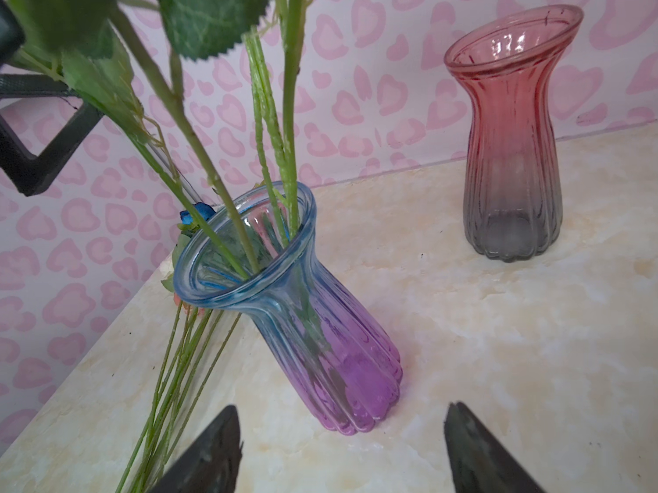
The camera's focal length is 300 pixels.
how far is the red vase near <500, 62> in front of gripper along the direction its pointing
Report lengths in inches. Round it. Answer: 8 inches
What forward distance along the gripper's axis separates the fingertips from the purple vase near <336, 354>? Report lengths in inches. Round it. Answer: 4 inches
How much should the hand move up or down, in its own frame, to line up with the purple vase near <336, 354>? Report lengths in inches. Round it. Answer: Down 3 inches
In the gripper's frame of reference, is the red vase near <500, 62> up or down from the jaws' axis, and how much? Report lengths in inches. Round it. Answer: Up 4 inches
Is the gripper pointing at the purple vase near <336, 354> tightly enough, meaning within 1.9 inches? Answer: No
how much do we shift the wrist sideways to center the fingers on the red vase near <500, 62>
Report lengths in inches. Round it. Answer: Right 5 inches
